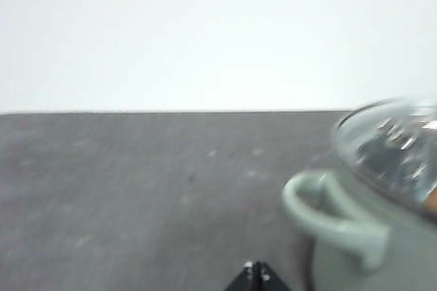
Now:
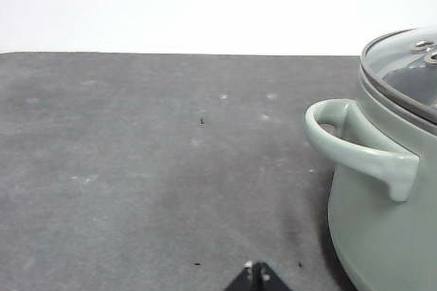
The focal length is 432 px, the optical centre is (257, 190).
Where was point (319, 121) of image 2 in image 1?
[297, 194]
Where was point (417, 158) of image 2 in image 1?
[384, 233]
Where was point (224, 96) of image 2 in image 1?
[212, 153]
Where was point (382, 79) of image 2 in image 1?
[352, 154]
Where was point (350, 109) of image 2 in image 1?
[326, 181]
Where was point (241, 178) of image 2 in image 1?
[229, 237]
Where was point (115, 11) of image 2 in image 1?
[108, 74]
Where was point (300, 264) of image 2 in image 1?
out of view
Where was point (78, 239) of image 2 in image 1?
out of view
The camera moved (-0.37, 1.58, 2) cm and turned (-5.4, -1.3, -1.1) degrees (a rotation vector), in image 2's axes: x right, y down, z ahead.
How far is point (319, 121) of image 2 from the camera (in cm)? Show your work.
Match in image 1: (297, 194)
Lens distortion: small
Corrected for the turn = (297, 194) rotated by (5.4, 1.3, 1.1) degrees = (307, 154)
Parallax in y = 154 - 121 = 33 px
Pixels from centre = 154 - 190 = -36 px
Depth = (focal length * move down - pixels from centre * move ahead) / parallax = (432 * 1.58 - (-36) * 2) / 33 = (682.56 - (-72)) / 33 = 754.56 / 33 = 22.9 cm
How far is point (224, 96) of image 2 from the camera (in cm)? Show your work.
Match in image 1: (212, 153)
Lens distortion: small
Corrected for the turn = (212, 153) rotated by (5.4, 1.3, 1.1) degrees = (223, 111)
Parallax in y = 111 - 96 = 15 px
Pixels from centre = 111 - 190 = -79 px
Depth = (focal length * move down - pixels from centre * move ahead) / parallax = (432 * 1.58 - (-79) * 2) / 15 = (682.56 - (-158)) / 15 = 840.56 / 15 = 56.0 cm
